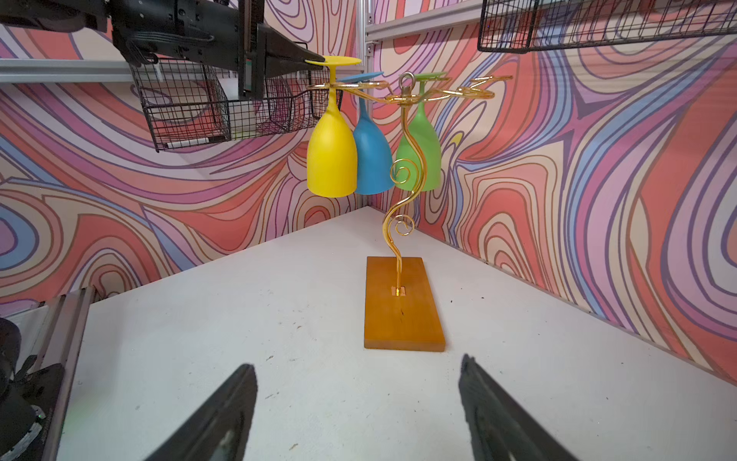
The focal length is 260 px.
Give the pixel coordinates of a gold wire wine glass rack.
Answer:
(403, 319)

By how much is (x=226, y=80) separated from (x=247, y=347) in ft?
1.414

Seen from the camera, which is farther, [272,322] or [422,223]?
[422,223]

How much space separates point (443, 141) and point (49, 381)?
0.803m

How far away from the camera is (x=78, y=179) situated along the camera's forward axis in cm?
48.4

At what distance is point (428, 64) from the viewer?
61.4 cm

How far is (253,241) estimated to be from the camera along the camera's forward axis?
72.9cm

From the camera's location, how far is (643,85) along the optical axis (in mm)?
365

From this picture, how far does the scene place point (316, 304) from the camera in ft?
1.571

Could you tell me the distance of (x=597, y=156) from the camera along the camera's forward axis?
16.55 inches

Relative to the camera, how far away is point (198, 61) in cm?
27.6

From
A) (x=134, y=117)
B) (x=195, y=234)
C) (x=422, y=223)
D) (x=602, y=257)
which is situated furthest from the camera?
(x=422, y=223)

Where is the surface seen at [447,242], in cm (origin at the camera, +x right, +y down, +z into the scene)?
(25.3, 3.1, 69.5)

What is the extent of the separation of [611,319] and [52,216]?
1.025 meters

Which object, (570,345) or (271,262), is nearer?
(570,345)

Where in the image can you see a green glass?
[433,160]

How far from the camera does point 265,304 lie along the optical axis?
1.582 ft

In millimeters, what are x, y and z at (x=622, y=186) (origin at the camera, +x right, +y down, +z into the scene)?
(424, -65, 406)

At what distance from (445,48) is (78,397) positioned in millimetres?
851
